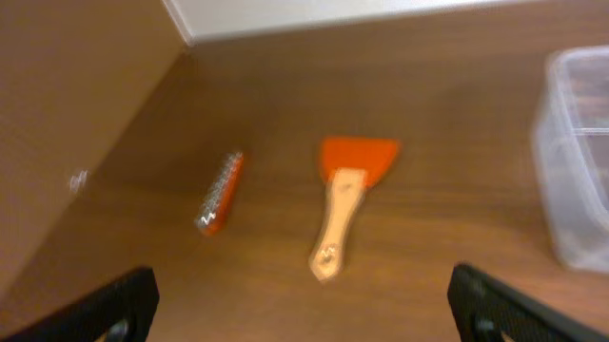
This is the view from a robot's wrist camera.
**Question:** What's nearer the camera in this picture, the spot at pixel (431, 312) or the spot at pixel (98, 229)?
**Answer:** The spot at pixel (431, 312).

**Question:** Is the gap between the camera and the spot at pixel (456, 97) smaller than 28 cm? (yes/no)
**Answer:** No.

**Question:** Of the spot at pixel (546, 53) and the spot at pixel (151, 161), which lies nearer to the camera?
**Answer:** The spot at pixel (546, 53).

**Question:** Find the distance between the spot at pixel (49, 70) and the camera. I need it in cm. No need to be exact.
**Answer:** ~47 cm.

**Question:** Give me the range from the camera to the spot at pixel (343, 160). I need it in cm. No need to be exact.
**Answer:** ~39 cm.

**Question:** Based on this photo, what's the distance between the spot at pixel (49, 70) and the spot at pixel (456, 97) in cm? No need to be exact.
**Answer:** ~60 cm.

